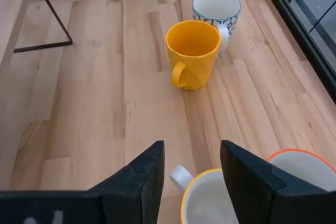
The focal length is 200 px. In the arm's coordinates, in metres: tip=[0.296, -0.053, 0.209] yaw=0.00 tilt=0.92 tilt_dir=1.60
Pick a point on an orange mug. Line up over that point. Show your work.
Orange mug: at (192, 46)
Going straight down, the gripper lands at: (192, 189)
Error right in the picture: about 0.011 m
Error up in the picture: about 0.263 m
Picture right, in the arm's axes = (cos(yaw), sin(yaw)) = (cos(0.00), sin(0.00)) = (1.000, 0.000)
Picture up, in the arm's axes = (-sin(yaw), cos(yaw)) = (0.000, 1.000)
Move = error right * picture right + error up * picture up = 0.011 * (1.000, 0.000) + 0.263 * (0.000, 1.000) = (0.011, 0.263) m
New position = tip + move = (0.296, -0.053) + (0.011, 0.263) = (0.307, 0.210) m
Length of the move = sqrt(0.011^2 + 0.263^2) = 0.263 m
Lined up before moving (within 0.02 m)? 0.263 >= 0.02, so no
